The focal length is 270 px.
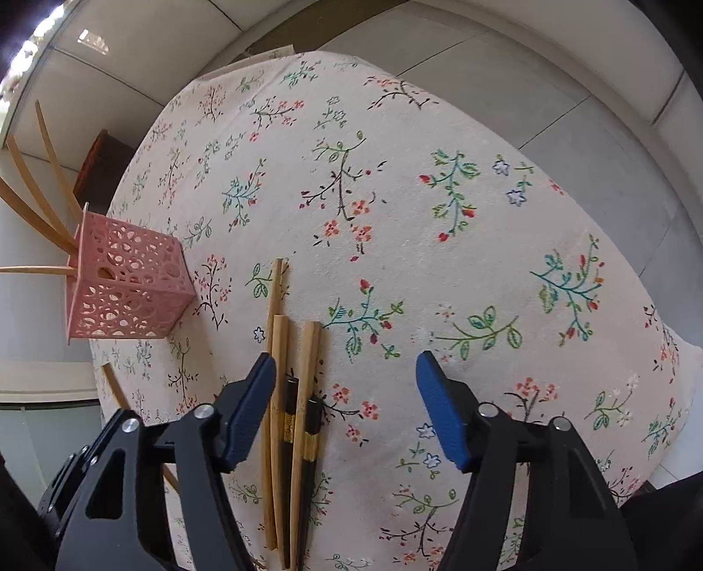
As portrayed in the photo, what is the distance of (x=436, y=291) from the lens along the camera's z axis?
0.126 m

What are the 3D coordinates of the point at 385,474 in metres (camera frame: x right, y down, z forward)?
(0.022, 0.102, 0.125)

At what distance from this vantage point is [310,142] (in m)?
0.164

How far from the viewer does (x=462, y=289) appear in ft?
0.399

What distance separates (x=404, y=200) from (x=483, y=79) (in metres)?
0.498

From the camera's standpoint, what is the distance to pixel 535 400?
10.1 cm

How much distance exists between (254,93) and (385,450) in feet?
1.014

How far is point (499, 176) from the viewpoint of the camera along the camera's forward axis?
0.384 feet

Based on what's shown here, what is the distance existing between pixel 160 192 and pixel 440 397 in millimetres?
322

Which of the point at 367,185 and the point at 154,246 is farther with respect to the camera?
the point at 154,246

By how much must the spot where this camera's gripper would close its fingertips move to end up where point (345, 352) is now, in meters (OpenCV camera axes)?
(-0.002, -0.004, 0.012)

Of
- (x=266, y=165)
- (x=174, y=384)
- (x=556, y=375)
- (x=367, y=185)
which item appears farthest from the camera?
(x=174, y=384)

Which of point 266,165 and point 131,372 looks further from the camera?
point 131,372

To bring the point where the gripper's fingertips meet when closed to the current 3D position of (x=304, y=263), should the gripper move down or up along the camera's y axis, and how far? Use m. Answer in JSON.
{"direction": "up", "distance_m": 0.052}

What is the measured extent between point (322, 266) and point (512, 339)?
0.351 ft

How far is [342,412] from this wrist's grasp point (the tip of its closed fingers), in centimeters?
3.1

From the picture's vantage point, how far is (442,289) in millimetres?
126

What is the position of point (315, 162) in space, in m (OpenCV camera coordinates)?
(-0.021, -0.083, 0.161)

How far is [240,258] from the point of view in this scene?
17.6 centimetres

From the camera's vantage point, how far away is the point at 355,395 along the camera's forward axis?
13.7 centimetres

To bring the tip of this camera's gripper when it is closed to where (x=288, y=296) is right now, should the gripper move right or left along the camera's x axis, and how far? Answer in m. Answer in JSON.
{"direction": "left", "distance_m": 0.035}

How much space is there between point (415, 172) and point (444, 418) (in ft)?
0.398

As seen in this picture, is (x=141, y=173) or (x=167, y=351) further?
(x=141, y=173)

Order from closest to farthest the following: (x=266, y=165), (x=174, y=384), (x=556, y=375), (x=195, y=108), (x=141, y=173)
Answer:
(x=556, y=375), (x=266, y=165), (x=174, y=384), (x=195, y=108), (x=141, y=173)

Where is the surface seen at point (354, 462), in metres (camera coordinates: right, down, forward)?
(0.004, 0.098, 0.132)

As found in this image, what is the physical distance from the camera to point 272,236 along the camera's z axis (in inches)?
6.56

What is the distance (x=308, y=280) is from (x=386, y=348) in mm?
58
